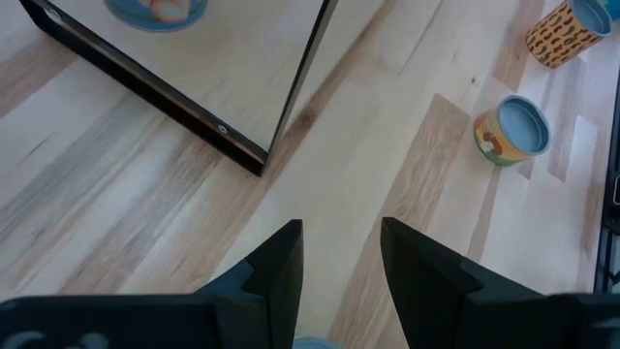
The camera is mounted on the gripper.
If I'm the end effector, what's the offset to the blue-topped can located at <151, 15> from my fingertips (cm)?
left: 11.5, up: 8.6, forward: 12.8
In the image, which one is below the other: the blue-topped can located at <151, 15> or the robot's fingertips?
the robot's fingertips
